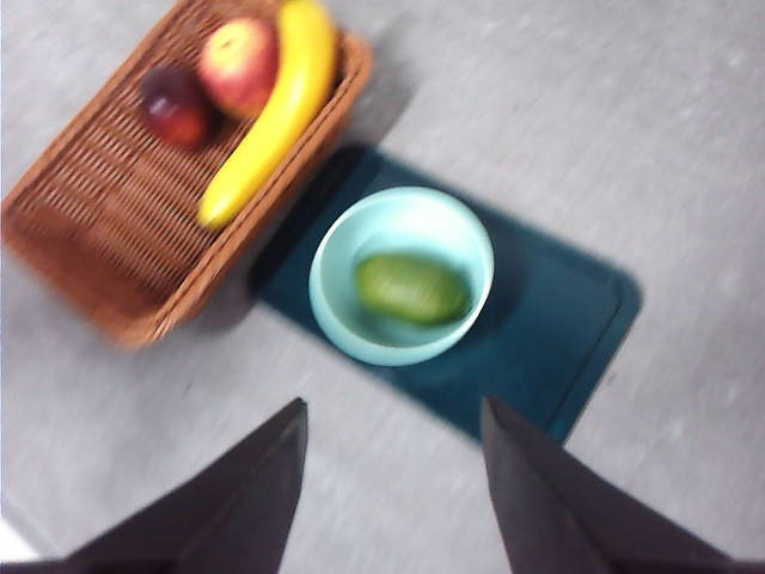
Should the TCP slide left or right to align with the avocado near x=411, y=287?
right
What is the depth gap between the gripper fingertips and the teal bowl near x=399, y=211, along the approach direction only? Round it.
27 centimetres
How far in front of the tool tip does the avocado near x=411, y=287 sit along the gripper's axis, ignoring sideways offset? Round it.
22 centimetres
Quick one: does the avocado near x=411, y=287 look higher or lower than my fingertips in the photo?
higher
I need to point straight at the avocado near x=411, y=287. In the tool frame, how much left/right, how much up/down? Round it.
right: 1 centimetre, then down: 6 centimetres
